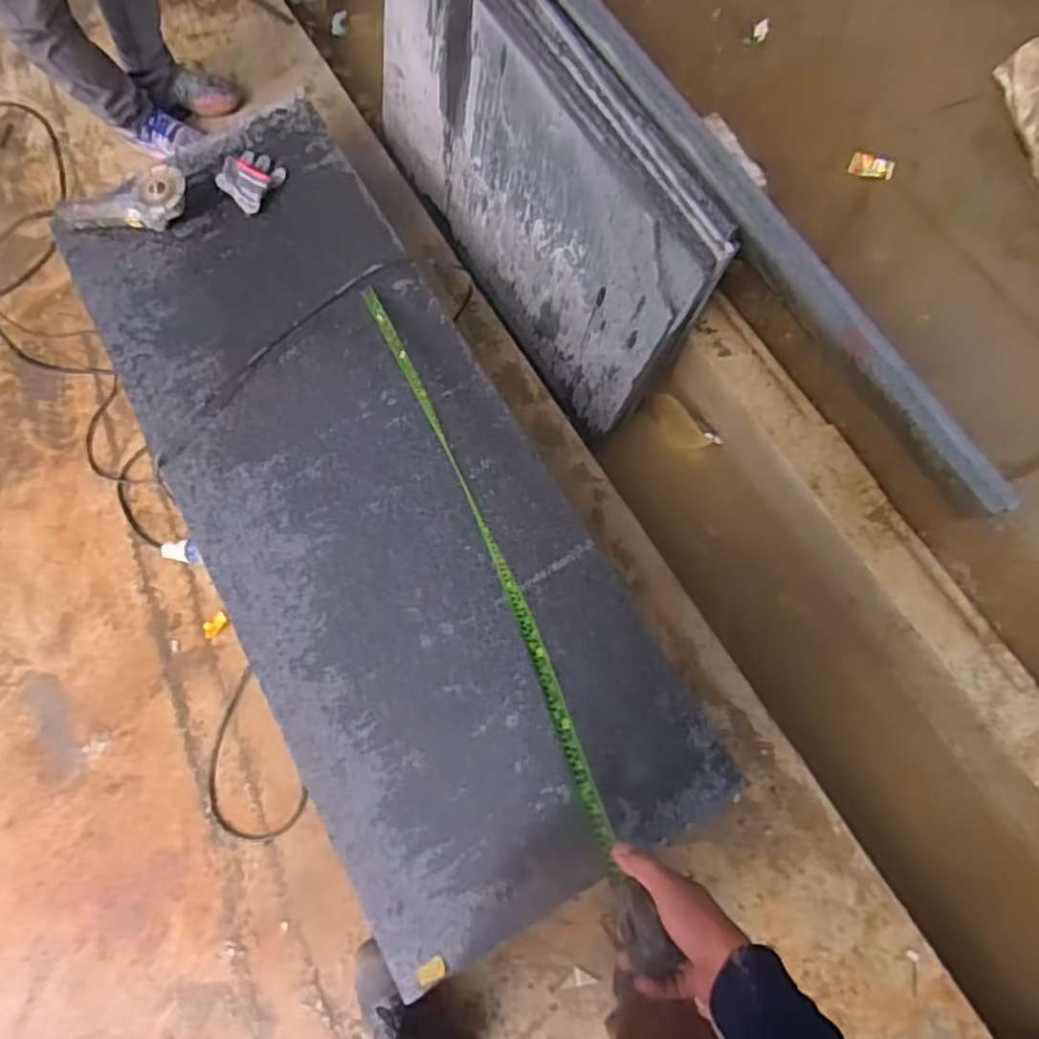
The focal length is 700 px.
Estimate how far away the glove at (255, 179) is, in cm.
139.0
